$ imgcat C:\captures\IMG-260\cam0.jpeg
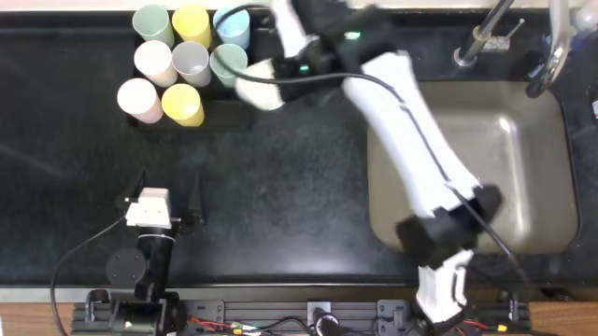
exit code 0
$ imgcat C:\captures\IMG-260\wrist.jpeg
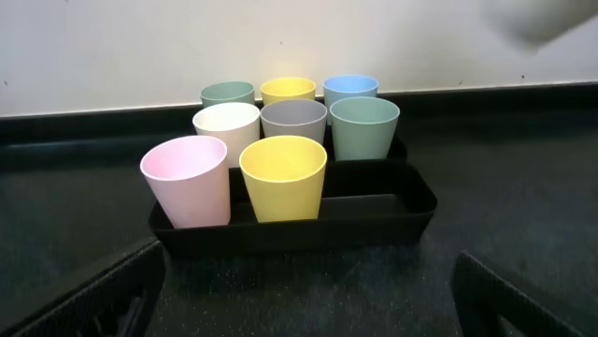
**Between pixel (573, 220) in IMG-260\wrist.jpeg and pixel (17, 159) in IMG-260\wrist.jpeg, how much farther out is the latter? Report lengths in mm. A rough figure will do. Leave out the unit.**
169

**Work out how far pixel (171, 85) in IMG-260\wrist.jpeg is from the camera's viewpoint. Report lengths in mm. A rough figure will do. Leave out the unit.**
476

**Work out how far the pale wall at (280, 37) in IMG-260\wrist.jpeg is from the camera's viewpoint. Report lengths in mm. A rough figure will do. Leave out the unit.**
439

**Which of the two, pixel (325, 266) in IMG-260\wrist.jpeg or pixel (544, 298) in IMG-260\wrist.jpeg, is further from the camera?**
pixel (325, 266) in IMG-260\wrist.jpeg

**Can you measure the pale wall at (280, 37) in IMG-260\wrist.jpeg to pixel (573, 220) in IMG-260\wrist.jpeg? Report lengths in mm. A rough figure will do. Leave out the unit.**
411

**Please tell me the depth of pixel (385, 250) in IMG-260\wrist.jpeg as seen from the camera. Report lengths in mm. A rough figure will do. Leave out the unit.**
284

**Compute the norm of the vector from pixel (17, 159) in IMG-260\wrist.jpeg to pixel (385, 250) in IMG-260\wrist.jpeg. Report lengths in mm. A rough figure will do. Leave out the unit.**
560

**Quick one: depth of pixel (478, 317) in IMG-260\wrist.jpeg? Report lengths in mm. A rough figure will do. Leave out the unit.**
76

